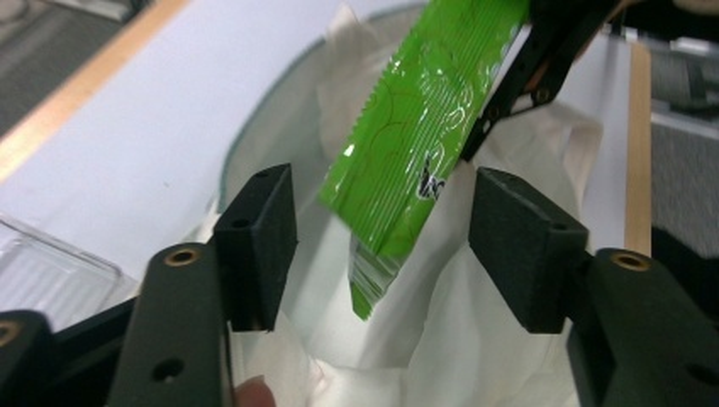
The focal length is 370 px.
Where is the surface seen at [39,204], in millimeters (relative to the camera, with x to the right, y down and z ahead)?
(-263, 0, 301)

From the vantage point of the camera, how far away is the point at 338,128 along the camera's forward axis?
298mm

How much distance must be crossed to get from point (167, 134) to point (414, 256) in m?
0.250

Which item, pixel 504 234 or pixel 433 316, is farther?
pixel 433 316

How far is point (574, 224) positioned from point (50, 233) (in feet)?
1.176

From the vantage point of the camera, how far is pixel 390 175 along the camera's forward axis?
4.99 inches

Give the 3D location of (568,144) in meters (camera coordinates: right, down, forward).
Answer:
(0.169, -0.047, 0.295)

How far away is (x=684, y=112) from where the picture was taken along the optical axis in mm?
1046

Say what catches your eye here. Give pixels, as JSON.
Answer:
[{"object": "clear plastic tray", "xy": [51, 263]}]

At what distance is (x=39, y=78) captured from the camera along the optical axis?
125.6cm

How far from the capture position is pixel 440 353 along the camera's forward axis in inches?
8.18

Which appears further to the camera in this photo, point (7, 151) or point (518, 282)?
point (7, 151)

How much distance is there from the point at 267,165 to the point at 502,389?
0.598 feet

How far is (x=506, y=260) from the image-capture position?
93 millimetres

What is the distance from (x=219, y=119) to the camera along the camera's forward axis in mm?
349

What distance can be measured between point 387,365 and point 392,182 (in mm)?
164

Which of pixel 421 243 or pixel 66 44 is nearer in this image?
pixel 421 243

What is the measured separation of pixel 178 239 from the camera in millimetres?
287
